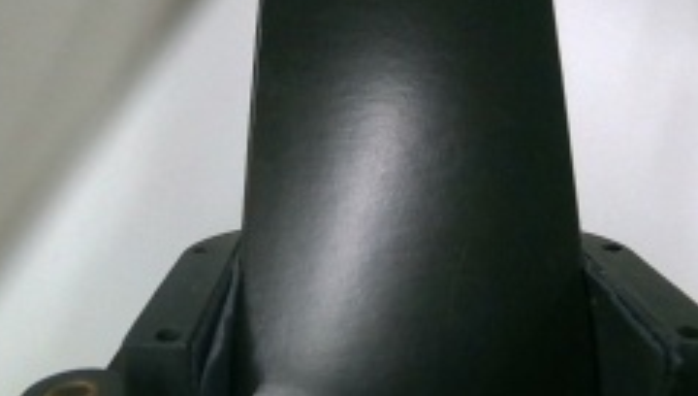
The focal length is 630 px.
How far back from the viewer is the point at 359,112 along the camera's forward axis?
9.6cm

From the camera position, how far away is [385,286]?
86 millimetres

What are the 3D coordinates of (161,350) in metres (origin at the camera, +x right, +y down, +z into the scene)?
(-0.021, 0.017, 0.069)

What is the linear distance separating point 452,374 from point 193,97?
0.364 feet

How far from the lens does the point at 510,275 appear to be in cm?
8.7

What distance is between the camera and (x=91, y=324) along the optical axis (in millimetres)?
145

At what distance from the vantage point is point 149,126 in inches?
6.37

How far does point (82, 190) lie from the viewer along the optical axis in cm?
15.6

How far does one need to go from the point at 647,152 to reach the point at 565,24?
1.61 inches

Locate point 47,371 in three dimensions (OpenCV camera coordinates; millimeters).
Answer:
(-69, 40, 141)

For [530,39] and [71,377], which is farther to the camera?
[530,39]

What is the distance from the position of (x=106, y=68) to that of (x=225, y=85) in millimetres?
30

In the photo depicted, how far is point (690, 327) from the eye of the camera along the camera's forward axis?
72 millimetres

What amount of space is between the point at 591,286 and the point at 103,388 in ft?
0.210

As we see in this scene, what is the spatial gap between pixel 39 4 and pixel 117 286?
0.064 m

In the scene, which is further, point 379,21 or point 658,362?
point 379,21

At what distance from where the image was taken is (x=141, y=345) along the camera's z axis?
0.069 meters

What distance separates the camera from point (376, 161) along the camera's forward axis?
0.093 meters

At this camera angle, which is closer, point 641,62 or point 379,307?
point 379,307

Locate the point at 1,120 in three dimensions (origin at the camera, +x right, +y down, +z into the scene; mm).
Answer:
(-75, -17, 136)

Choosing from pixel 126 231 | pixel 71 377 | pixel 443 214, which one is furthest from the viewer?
pixel 126 231

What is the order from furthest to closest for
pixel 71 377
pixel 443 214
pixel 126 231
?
pixel 126 231 > pixel 443 214 > pixel 71 377
